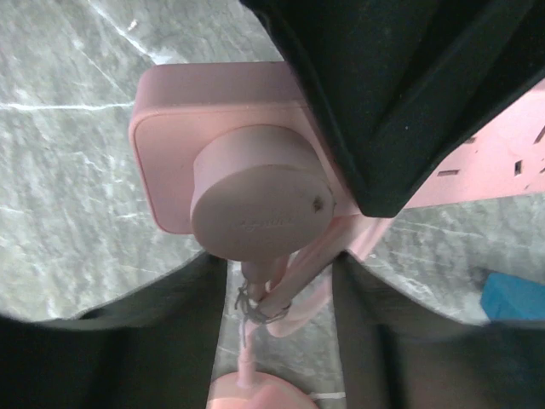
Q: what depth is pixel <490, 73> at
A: Looks like 7.9 cm.
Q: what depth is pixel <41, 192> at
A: Looks like 28.0 cm.
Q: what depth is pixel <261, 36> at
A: Looks like 21.6 cm.
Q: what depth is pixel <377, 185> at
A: Looks like 9.9 cm.
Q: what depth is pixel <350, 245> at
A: Looks like 12.5 cm.
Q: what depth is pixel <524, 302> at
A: Looks like 15.3 cm.
